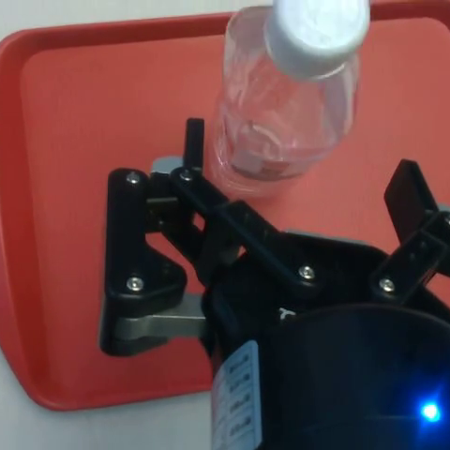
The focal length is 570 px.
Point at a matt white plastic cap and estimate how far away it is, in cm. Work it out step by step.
Pixel: (317, 32)
Edges: (264, 39), (363, 39)
Span in the image = 363 − 264 = 99 px
Actual span ≈ 3.6 cm
Depth = focal length × actual span ÷ span in the image = 570 × 3.6 ÷ 99 = 20.7 cm
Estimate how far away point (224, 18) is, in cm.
41.3
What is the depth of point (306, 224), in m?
0.413
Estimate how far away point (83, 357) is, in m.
0.390
